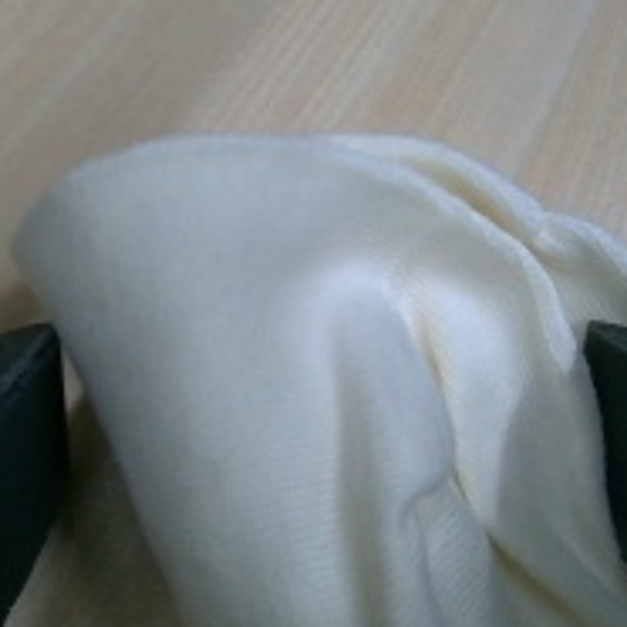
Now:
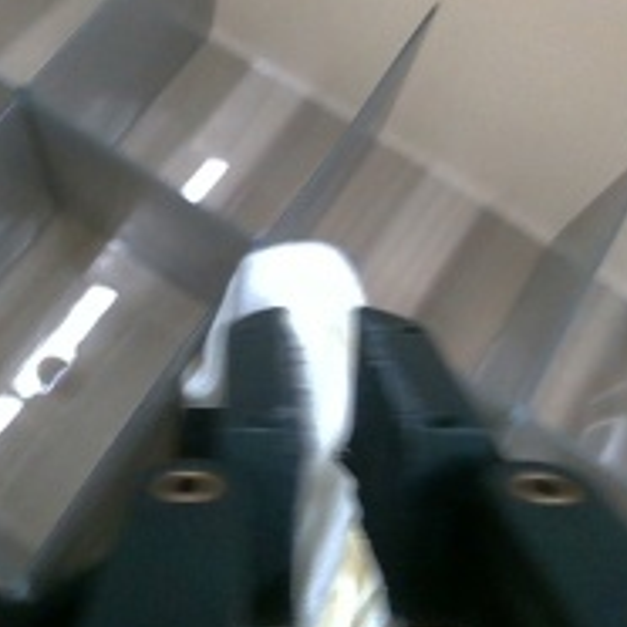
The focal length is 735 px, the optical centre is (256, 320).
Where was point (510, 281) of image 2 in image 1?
out of view
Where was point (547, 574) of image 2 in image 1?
on the gripper
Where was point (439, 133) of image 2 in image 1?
out of view
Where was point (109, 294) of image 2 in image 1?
out of view
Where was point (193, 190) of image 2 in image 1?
out of view
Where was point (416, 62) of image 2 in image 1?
out of view
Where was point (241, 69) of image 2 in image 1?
out of view
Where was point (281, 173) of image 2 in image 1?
out of view
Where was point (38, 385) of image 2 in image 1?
out of view
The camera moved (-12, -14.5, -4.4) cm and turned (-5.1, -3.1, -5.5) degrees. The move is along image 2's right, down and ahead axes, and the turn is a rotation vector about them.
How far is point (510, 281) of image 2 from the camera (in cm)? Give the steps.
In image 1: out of view, so can't triangulate
Estimated depth: about 20.0 cm
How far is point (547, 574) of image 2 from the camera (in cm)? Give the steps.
In image 1: it moves with the camera, so can't triangulate
Estimated depth: about 5.8 cm
